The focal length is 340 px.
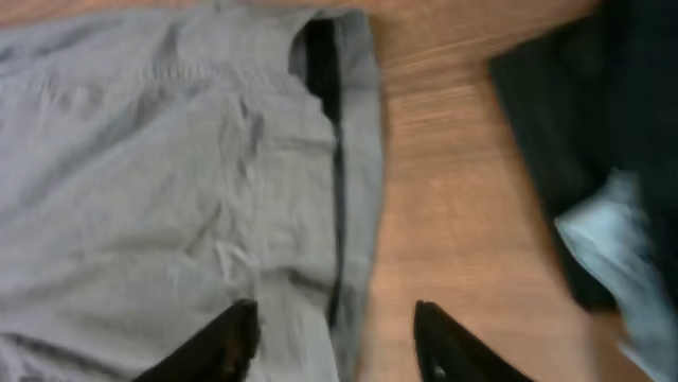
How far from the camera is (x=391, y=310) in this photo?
217mm

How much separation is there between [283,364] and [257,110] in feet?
0.579

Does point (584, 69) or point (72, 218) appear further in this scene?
point (72, 218)

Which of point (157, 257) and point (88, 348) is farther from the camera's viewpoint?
point (88, 348)

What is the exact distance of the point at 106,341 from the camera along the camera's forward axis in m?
0.282

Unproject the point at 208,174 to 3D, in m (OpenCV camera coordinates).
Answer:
(-0.093, -0.011, 0.250)

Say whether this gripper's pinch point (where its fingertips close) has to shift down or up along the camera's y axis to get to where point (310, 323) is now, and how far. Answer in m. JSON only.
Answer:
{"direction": "down", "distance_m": 0.055}

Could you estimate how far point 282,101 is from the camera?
23.3 centimetres

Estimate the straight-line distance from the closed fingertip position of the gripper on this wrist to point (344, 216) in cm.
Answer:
13.0

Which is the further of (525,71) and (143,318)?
(143,318)

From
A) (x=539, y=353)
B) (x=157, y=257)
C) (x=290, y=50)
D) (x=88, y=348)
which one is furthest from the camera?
(x=88, y=348)

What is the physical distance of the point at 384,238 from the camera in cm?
21.7

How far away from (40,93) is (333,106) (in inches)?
10.40

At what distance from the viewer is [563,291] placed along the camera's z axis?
0.190 meters

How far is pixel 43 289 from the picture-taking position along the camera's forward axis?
30.0cm

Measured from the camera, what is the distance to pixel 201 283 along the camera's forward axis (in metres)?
0.255

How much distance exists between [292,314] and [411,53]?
0.186m

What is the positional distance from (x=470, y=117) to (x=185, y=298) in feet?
0.777

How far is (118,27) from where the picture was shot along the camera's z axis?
26.9 centimetres

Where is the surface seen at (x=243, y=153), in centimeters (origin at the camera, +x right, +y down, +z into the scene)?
(-6.5, -2.6, 24.2)

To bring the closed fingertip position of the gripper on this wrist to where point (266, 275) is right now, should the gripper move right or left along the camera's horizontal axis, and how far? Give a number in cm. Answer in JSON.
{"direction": "left", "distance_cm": 4.8}

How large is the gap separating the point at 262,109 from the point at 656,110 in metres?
0.215

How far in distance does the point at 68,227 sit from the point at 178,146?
0.132 meters

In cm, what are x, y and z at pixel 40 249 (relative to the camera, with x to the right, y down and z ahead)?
(-26.0, 5.3, 30.0)

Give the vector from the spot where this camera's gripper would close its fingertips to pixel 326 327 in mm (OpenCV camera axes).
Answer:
(-6, 56, 134)

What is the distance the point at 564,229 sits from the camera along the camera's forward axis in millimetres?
173

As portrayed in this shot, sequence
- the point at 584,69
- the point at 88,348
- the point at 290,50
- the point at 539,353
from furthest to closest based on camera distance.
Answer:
the point at 88,348
the point at 290,50
the point at 539,353
the point at 584,69
